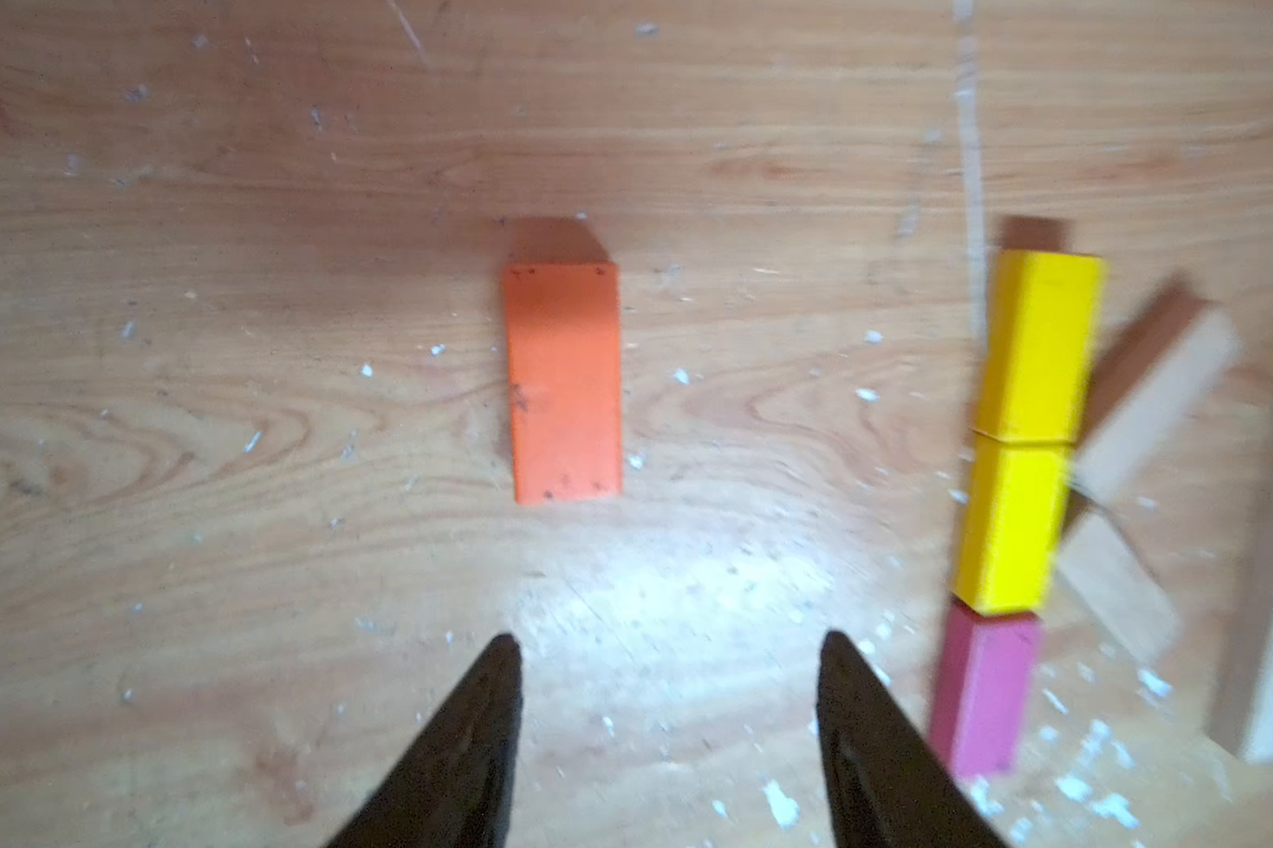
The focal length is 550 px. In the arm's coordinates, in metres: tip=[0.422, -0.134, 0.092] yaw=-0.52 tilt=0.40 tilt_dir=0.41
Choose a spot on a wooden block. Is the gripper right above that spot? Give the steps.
Wooden block: pixel (559, 298)
Where the gripper would land: (608, 488)
Gap right in the image ≈ -0.013 m
Gap up in the image ≈ 0.056 m
Image right, in the arm's axes = (cos(yaw), sin(yaw)) = (cos(-0.52), sin(-0.52)) = (0.868, -0.497)
Image up, in the arm's axes = (-sin(yaw), cos(yaw)) = (0.497, 0.868)
Move = gap right * image right + gap up * image up = -0.013 * (0.868, -0.497) + 0.056 * (0.497, 0.868) = (0.017, 0.055) m
New position = tip + move = (0.422, -0.134) + (0.017, 0.055) = (0.439, -0.079) m
Length of the move = sqrt(0.017^2 + 0.055^2) = 0.058 m
Lined up (within 0.02 m)? 0.058 >= 0.02, so no
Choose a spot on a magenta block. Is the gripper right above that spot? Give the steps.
Magenta block: pixel (987, 644)
Where the gripper would land: (608, 488)
Gap right in the image ≈ 0.135 m
Gap up in the image ≈ -0.065 m
Image right, in the arm's axes = (cos(yaw), sin(yaw)) = (cos(-0.52), sin(-0.52)) = (0.868, -0.497)
Image up, in the arm's axes = (-sin(yaw), cos(yaw)) = (0.497, 0.868)
Move = gap right * image right + gap up * image up = 0.135 * (0.868, -0.497) + (-0.065) * (0.497, 0.868) = (0.085, -0.124) m
New position = tip + move = (0.422, -0.134) + (0.085, -0.124) = (0.507, -0.258) m
Length of the move = sqrt(0.085^2 + (-0.124)^2) = 0.150 m
Lined up (within 0.02 m)? 0.150 >= 0.02, so no
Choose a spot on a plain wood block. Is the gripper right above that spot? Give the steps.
Plain wood block: pixel (1101, 569)
Where the gripper would land: (608, 488)
Gap right in the image ≈ 0.187 m
Gap up in the image ≈ -0.045 m
Image right, in the arm's axes = (cos(yaw), sin(yaw)) = (cos(-0.52), sin(-0.52)) = (0.868, -0.497)
Image up, in the arm's axes = (-sin(yaw), cos(yaw)) = (0.497, 0.868)
Move = gap right * image right + gap up * image up = 0.187 * (0.868, -0.497) + (-0.045) * (0.497, 0.868) = (0.140, -0.132) m
New position = tip + move = (0.422, -0.134) + (0.140, -0.132) = (0.562, -0.266) m
Length of the move = sqrt(0.140^2 + (-0.132)^2) = 0.192 m
Lined up (within 0.02 m)? 0.192 >= 0.02, so no
